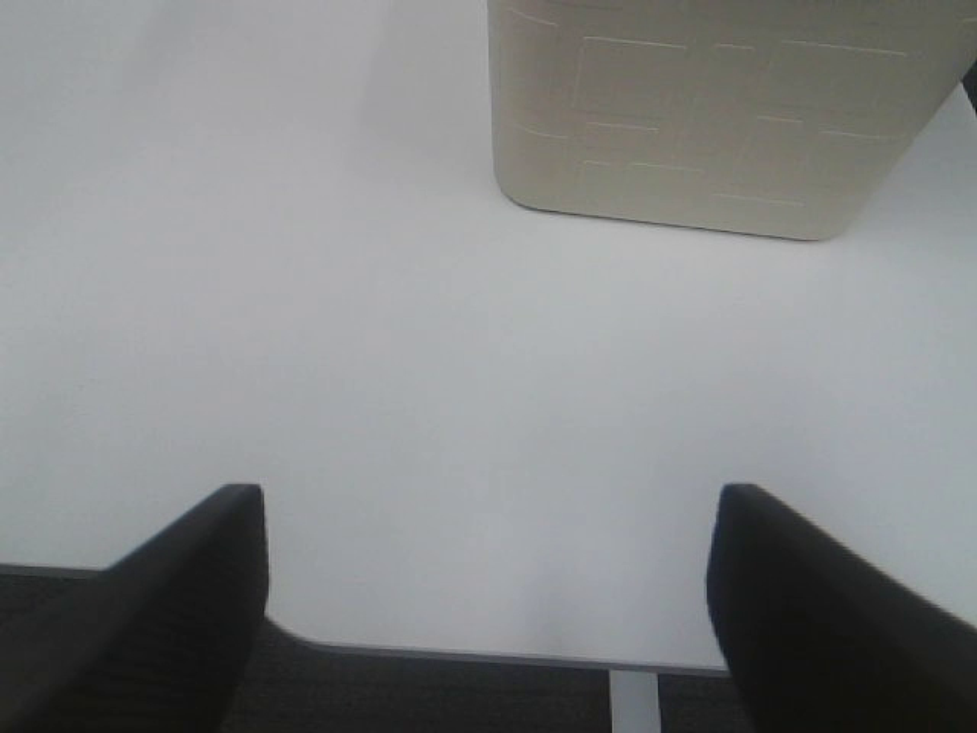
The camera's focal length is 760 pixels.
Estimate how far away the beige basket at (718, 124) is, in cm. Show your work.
Real span ≈ 17.4 cm
Opposite edges: (492, 120), (930, 120)
Span in the image = 930 - 492 = 438 px
Depth = focal length · real span / span in the image = 760 · 17.4 / 438 = 30.2 cm
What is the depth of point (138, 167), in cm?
39.2
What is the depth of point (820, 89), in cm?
28.8
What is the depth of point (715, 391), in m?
0.321
